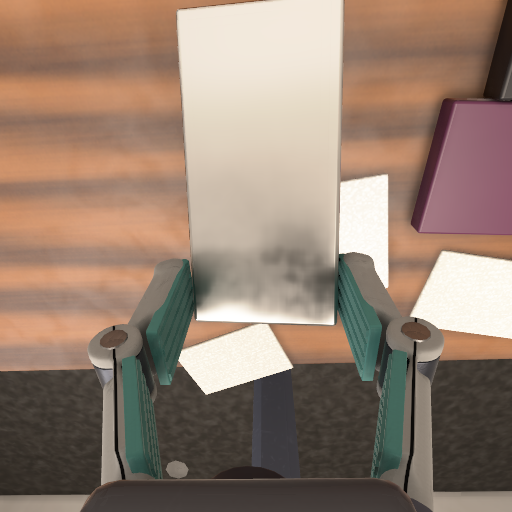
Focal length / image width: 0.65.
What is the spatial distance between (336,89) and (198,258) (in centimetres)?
8.1

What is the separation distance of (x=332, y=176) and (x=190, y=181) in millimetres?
54

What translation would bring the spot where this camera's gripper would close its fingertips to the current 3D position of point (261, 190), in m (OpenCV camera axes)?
(-0.001, -0.041, -0.005)

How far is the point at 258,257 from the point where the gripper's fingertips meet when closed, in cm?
1.5

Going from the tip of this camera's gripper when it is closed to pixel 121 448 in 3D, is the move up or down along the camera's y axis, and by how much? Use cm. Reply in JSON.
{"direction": "down", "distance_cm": 2.5}

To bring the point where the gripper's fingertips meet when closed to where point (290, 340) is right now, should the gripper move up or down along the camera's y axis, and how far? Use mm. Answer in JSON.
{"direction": "down", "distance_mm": 56}

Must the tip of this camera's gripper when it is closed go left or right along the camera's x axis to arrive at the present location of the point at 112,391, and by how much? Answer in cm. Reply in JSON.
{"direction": "left", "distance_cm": 4.2}

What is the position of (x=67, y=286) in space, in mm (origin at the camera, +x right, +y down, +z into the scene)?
(-148, 24, 267)

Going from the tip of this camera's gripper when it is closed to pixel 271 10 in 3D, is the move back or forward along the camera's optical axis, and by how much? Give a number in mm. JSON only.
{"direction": "back", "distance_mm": 18}

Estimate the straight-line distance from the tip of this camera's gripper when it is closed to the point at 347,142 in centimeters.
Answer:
12.5

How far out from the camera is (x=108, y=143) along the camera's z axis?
0.21 m

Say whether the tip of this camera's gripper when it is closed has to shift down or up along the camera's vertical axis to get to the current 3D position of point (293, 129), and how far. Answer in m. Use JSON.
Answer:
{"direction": "up", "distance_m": 0.062}

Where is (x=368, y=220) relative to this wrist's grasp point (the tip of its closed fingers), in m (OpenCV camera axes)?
(0.073, -0.040, 0.096)

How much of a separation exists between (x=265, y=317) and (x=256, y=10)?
4.44 inches

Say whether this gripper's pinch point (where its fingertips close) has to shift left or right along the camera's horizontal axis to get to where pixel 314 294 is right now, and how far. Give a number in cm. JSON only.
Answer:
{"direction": "right", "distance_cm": 2.0}

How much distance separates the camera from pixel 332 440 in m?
1.59

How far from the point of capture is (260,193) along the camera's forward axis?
0.13 metres

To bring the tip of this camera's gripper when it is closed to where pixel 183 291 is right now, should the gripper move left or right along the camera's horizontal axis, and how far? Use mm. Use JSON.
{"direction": "left", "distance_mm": 31}

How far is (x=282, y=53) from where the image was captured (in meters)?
0.12

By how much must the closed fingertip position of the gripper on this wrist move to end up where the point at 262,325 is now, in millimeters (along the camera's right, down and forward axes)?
(2, 41, 144)
